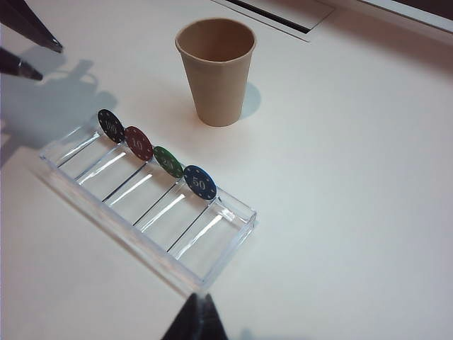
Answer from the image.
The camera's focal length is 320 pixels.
I'm the arm. In my wrist camera, how far is the cup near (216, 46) above or below where I'm pointing?
=> Up by 0.013 m.
How far should the end effector advance along its axis to be level with the cup?
(1) 0.962 m
(2) 0.302 m
(3) 0.445 m
(4) 0.654 m
=> 2
